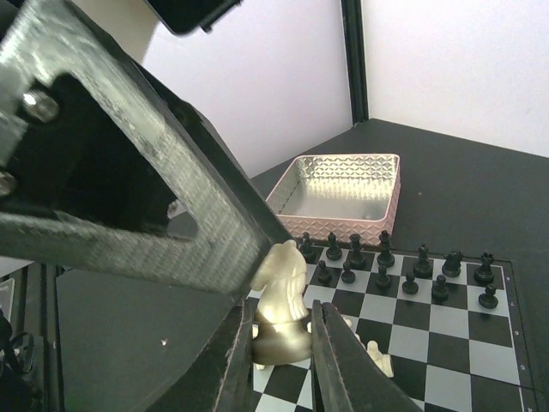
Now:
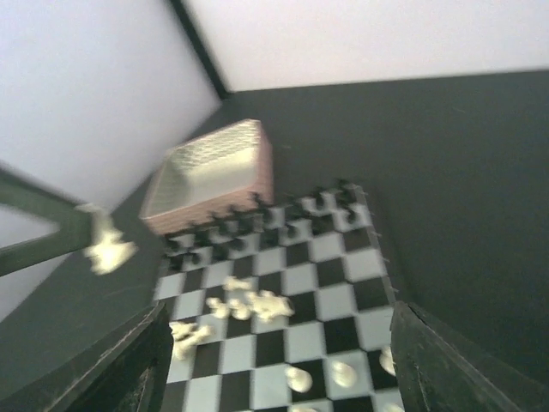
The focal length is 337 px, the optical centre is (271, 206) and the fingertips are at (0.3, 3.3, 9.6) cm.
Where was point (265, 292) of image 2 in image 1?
[369, 341]
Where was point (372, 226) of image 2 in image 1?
[509, 318]
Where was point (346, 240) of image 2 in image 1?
[474, 323]
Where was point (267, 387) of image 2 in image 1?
out of view
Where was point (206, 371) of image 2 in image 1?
[282, 393]
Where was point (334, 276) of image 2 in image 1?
[452, 358]
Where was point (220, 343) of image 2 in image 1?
[306, 372]
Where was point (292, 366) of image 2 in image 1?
out of view
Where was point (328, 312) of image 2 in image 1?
[434, 396]
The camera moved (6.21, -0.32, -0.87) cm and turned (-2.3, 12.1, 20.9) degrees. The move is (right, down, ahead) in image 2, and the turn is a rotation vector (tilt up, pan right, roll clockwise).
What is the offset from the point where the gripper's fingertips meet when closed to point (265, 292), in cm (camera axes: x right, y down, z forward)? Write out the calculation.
Match in image 1: (369, 341)
Lens distortion: small
Corrected for the turn = (369, 341) rotated by (2.3, -12.1, -20.9) degrees = (332, 291)
Shift in x = 332 - 265 = 67 px
Pixels from centre = 332 - 271 = 61 px
Depth = (focal length * move right - pixels from centre * move ahead) / shift = (337 * 6.21 - 61 * (-0.87)) / 67 = (2092.77 - (-53.07)) / 67 = 2145.84 / 67 = 32.0 cm
Right of the camera = (x - centre x) * depth / focal length = (265 - 271) * 32.0 / 337 = -0.6 cm
Down from the camera = (y - centre y) * depth / focal length = (292 - 206) * 32.0 / 337 = 8.2 cm
From the fingertips = (right, down, depth) - fingertips = (-0.6, 8.2, 32.0) - (0.3, 3.3, 9.6) = (-0.9, 4.9, 22.4) cm
Would the fingertips close on that exact spot? no
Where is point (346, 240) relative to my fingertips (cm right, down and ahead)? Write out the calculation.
Match in image 1: (474, 323)
Lens distortion: small
Corrected for the turn = (474, 323) rotated by (2.3, -12.1, -20.9) degrees = (409, 238)
Shift in x = 409 - 346 = 63 px
Pixels from centre = 409 - 271 = 138 px
Depth = (focal length * move right - pixels from centre * move ahead) / shift = (337 * 6.21 - 138 * (-0.87)) / 63 = (2092.77 - (-120.06)) / 63 = 2212.83 / 63 = 35.1 cm
Right of the camera = (x - centre x) * depth / focal length = (346 - 271) * 35.1 / 337 = 7.8 cm
Down from the camera = (y - centre y) * depth / focal length = (240 - 206) * 35.1 / 337 = 3.5 cm
From the fingertips = (right, down, depth) - fingertips = (7.8, 3.5, 35.1) - (0.3, 3.3, 9.6) = (7.5, 0.2, 25.5) cm
Would the fingertips close on that exact spot? no
